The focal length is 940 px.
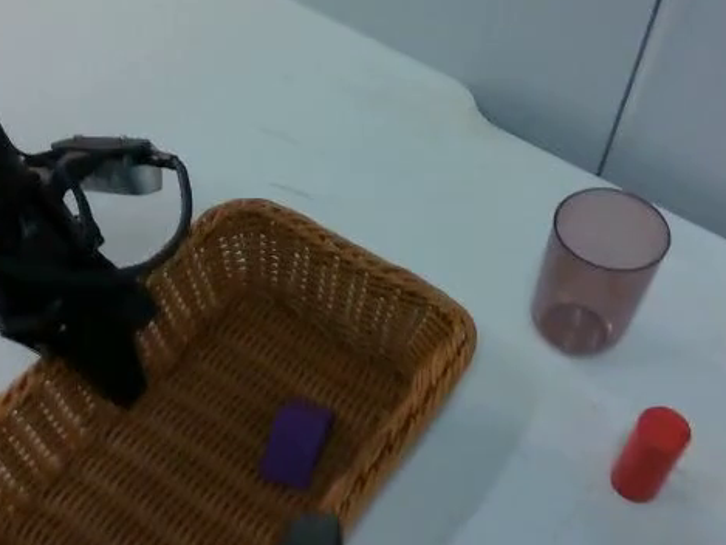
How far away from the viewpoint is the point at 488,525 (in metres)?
0.538

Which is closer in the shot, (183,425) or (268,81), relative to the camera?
(183,425)

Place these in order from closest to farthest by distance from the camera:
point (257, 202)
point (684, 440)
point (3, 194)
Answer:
point (3, 194), point (684, 440), point (257, 202)

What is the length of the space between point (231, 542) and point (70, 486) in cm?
9.9

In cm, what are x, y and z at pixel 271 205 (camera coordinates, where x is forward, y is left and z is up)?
(61.4, 5.9, 4.4)

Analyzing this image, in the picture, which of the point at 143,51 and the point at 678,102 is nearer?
the point at 678,102

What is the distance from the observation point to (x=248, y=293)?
2.074 feet

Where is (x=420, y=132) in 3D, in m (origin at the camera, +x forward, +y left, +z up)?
(0.769, -0.046, 0.113)

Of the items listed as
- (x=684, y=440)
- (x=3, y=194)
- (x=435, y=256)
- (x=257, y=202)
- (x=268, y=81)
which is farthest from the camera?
(x=268, y=81)

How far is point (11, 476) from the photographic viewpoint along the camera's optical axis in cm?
51.4

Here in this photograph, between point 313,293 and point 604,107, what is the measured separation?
0.293 meters

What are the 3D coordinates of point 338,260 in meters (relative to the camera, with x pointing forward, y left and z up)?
(0.589, 0.015, 0.007)

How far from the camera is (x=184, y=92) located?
78.7cm

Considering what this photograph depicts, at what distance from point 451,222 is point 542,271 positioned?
0.115 metres

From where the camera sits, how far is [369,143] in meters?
0.757

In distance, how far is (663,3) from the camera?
2.180 feet

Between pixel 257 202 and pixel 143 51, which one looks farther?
pixel 143 51

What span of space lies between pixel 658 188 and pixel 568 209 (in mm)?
211

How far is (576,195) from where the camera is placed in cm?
58.5

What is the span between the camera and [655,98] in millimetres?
713

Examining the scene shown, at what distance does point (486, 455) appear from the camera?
569mm

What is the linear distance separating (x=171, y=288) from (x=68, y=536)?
0.159 meters

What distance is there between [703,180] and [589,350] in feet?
0.649
